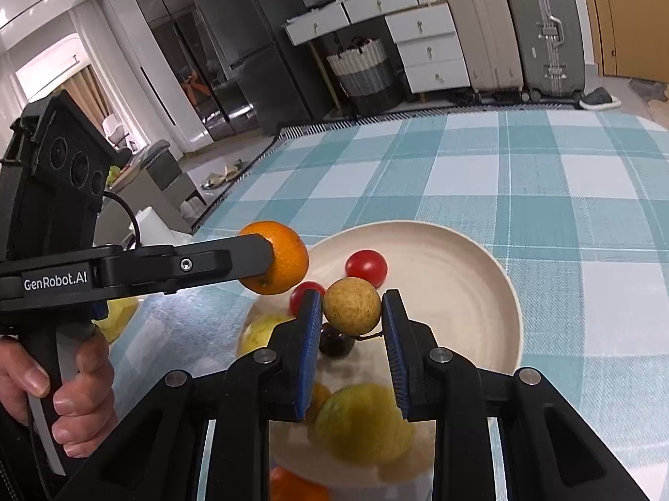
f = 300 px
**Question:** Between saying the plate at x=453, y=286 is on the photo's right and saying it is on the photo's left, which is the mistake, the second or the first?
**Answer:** the second

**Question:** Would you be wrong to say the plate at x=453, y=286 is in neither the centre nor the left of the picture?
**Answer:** no

